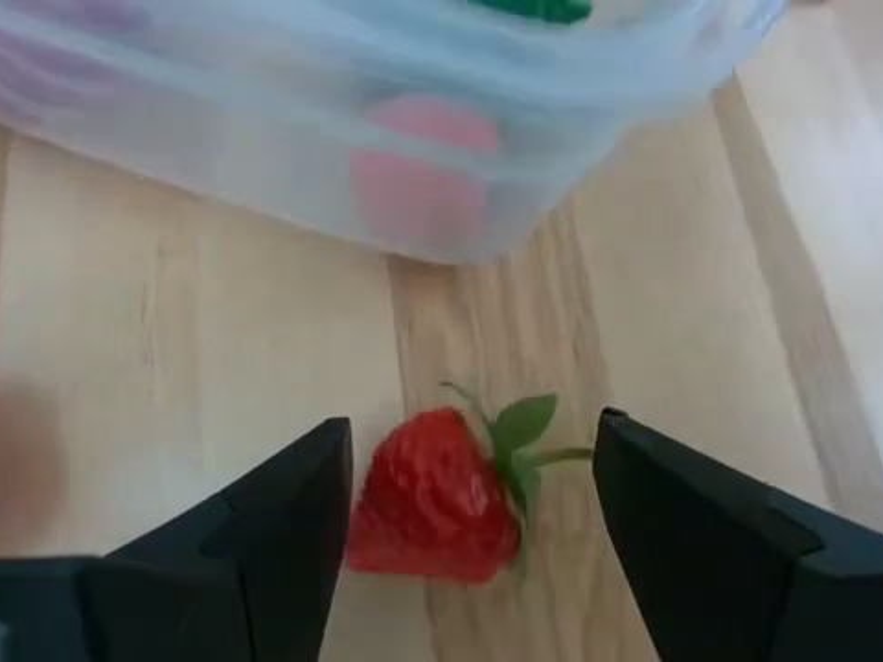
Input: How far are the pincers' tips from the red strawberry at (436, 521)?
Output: 16 millimeters
